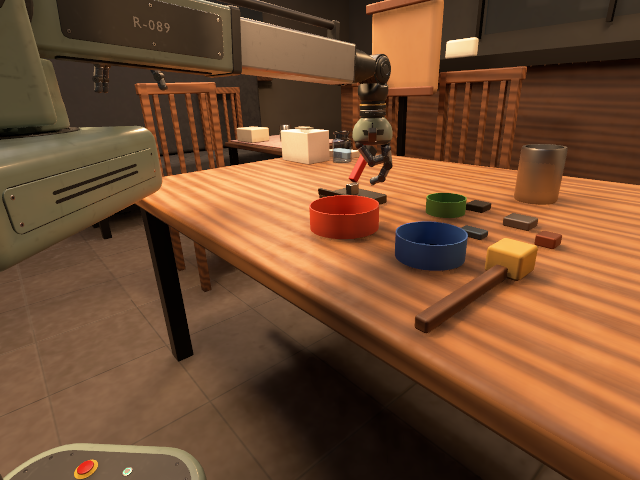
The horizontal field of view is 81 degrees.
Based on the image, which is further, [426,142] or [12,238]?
[426,142]

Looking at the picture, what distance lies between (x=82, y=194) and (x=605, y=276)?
710mm

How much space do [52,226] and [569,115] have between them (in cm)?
262.1

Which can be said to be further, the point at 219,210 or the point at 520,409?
the point at 219,210

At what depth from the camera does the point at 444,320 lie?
1.569 feet

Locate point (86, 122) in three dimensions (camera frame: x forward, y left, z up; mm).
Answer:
(3158, 1968, 990)

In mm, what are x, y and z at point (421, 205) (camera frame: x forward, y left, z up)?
(965, -261, 89)

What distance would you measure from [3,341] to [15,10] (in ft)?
6.57

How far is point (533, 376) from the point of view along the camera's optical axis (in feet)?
1.27

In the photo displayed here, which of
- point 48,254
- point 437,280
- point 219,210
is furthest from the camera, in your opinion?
point 48,254

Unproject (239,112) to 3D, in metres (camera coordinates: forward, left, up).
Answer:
(3.933, 0.845, 1.338)

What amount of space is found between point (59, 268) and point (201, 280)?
1152 millimetres

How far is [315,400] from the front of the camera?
136.1cm

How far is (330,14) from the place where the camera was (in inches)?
184.44

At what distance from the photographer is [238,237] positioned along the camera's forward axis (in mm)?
796

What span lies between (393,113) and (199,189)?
5.179ft

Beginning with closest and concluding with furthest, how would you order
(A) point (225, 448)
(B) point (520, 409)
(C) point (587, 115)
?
(B) point (520, 409) → (A) point (225, 448) → (C) point (587, 115)

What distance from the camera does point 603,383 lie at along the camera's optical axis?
37.4 cm

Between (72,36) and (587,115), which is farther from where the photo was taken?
(587,115)

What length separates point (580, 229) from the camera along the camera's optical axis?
0.77 m

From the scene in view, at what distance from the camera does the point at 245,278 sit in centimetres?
228.6

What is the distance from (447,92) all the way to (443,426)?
1740 millimetres

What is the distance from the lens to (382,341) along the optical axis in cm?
46.9
